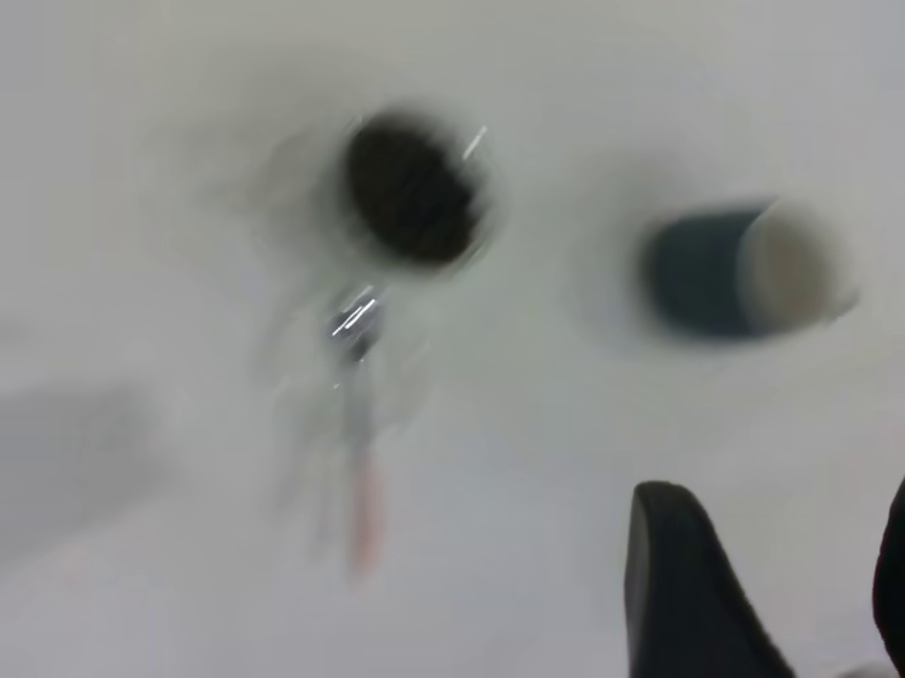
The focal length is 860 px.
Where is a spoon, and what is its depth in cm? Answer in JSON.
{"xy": [357, 324], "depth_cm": 47.3}
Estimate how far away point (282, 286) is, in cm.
45.5
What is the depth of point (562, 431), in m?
0.527
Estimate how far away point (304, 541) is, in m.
0.452
